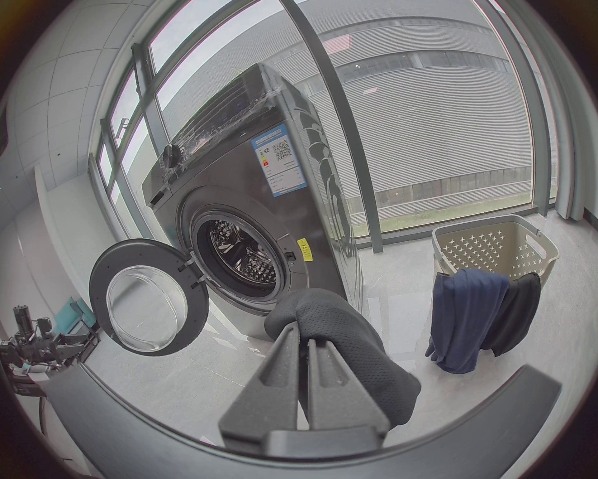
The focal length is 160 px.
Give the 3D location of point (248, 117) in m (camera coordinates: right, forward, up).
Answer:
(-0.084, 0.220, 0.200)

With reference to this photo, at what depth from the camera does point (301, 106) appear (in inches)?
12.19

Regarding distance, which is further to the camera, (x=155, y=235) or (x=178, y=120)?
(x=155, y=235)

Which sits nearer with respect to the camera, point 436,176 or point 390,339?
point 390,339

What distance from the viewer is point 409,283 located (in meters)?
0.680

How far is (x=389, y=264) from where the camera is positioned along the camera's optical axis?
851 millimetres

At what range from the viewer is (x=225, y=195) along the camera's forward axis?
0.333m

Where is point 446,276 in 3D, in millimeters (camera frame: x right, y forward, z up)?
(310, 261, -79)

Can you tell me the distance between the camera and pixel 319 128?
432 mm

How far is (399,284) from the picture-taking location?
0.704 m

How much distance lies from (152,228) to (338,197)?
2705mm

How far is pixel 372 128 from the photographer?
2.535 ft

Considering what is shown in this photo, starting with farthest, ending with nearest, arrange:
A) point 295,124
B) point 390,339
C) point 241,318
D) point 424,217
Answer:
point 424,217 > point 241,318 > point 390,339 > point 295,124

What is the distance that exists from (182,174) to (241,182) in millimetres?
181

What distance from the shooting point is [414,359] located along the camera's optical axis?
0.395 metres

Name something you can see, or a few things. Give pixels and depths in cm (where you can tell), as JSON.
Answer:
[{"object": "laundry basket", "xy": [499, 238]}, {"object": "blue cloth", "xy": [464, 319]}, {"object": "washing machine", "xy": [249, 167], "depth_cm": 27.5}, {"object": "dark grey cloth", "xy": [349, 349]}, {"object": "black cloth", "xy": [514, 311]}]

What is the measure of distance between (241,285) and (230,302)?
0.090 m

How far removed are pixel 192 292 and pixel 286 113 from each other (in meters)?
0.603
